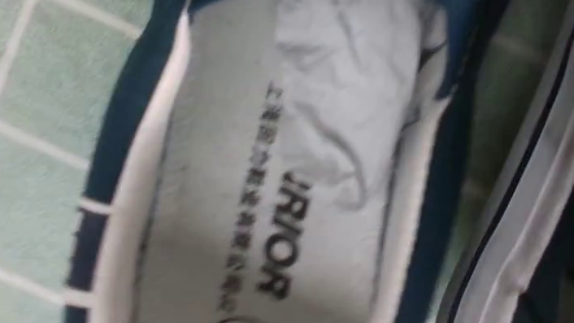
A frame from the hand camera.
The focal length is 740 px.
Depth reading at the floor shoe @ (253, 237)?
about 18.1 centimeters
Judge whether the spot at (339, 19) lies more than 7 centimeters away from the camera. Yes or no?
yes
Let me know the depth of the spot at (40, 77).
about 23.0 centimeters
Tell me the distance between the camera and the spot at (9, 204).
about 23.6 centimeters
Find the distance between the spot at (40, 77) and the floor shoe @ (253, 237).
about 9.4 centimeters
